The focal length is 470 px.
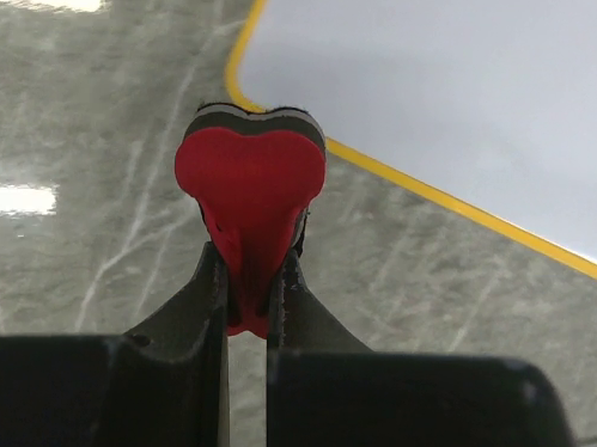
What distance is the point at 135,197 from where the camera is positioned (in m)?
0.259

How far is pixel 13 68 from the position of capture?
0.216m

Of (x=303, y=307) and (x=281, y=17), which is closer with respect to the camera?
(x=303, y=307)

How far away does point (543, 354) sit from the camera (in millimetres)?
452

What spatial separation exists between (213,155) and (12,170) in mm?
174

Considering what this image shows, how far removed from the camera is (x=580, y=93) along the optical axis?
0.759 feet

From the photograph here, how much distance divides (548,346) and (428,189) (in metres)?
0.285

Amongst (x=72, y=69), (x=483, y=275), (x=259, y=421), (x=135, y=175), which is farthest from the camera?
(x=483, y=275)

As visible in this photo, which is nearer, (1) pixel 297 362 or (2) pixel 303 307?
(1) pixel 297 362

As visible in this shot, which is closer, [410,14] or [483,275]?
[410,14]

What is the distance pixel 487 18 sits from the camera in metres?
0.232

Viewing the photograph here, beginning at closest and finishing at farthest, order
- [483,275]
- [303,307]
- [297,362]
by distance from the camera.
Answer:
[297,362], [303,307], [483,275]

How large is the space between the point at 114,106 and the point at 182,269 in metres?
0.104

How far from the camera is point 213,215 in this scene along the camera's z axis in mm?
119

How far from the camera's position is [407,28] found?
238 mm

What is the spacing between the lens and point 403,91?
0.246m

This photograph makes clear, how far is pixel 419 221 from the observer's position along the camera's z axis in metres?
0.341

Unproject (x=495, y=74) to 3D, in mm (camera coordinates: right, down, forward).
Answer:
(100, -76, 237)

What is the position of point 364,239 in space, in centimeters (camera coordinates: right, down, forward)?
(4.5, 1.1, 32.8)

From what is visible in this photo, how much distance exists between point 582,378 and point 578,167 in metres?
0.347

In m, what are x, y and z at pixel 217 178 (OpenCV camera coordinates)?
(-0.020, -0.011, 0.113)

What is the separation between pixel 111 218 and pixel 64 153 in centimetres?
4.3
